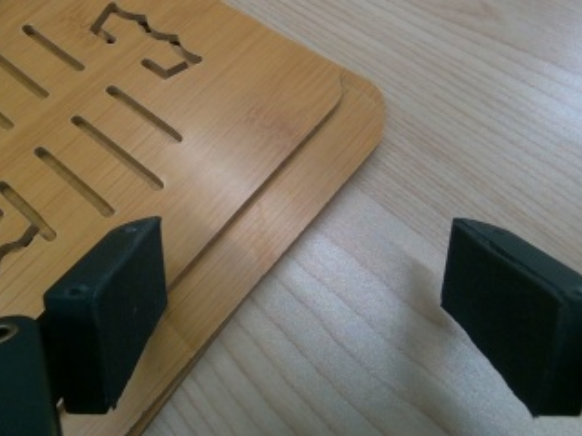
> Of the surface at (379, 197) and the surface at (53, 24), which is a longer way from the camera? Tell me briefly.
The surface at (53, 24) is farther.
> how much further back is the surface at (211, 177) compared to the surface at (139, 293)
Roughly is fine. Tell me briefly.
The surface at (211, 177) is farther by 0.04 m.
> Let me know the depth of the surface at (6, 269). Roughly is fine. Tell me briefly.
About 0.10 m from the camera.
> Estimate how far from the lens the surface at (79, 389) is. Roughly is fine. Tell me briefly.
Close to 0.06 m.
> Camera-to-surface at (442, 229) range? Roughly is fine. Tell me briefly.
The camera is 0.12 m from the surface at (442, 229).
